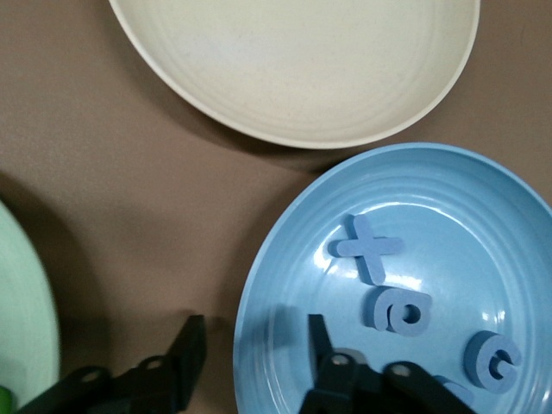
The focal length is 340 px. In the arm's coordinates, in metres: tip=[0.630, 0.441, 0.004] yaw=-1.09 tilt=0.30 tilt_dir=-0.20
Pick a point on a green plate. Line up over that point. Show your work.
Green plate: at (29, 336)
Where the gripper would land: (255, 330)
Error right in the image: about -0.096 m
Error up in the image: about 0.005 m
Image right, in the arm's axes = (cos(yaw), sin(yaw)) = (cos(-1.09), sin(-1.09)) = (0.462, -0.887)
Image up, in the arm's axes = (-sin(yaw), cos(yaw)) = (0.887, 0.462)
Move = error right * image right + error up * image up = -0.096 * (0.462, -0.887) + 0.005 * (0.887, 0.462) = (-0.040, 0.087) m
New position = tip + move = (0.630, 0.441) + (-0.040, 0.087) = (0.590, 0.528) m
Length of the move = sqrt((-0.040)^2 + 0.087^2) = 0.096 m
Lined up already (within 0.02 m)? 0.096 >= 0.02, so no
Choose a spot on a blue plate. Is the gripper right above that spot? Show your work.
Blue plate: at (472, 224)
Where the gripper would land: (255, 330)
Error right in the image: about 0.131 m
Error up in the image: about 0.052 m
Image right, in the arm's axes = (cos(yaw), sin(yaw)) = (cos(-1.09), sin(-1.09)) = (0.462, -0.887)
Image up, in the arm's axes = (-sin(yaw), cos(yaw)) = (0.887, 0.462)
Move = error right * image right + error up * image up = 0.131 * (0.462, -0.887) + 0.052 * (0.887, 0.462) = (0.107, -0.092) m
New position = tip + move = (0.630, 0.441) + (0.107, -0.092) = (0.737, 0.349) m
Length of the move = sqrt(0.107^2 + (-0.092)^2) = 0.141 m
Lined up (within 0.02 m)? 0.141 >= 0.02, so no
